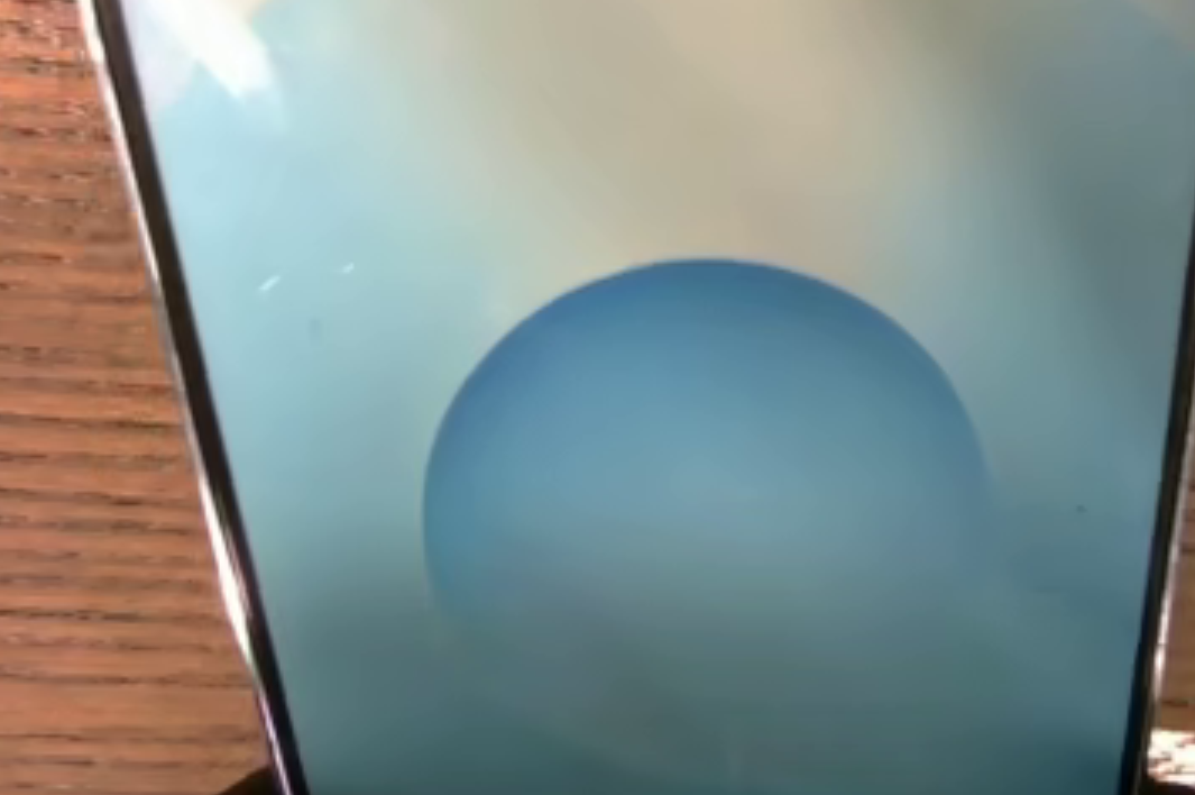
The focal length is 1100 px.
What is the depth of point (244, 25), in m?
0.061
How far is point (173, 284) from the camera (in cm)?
6.6
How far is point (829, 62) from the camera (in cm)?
6.4
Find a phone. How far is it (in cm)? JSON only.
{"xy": [681, 153], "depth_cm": 6.5}
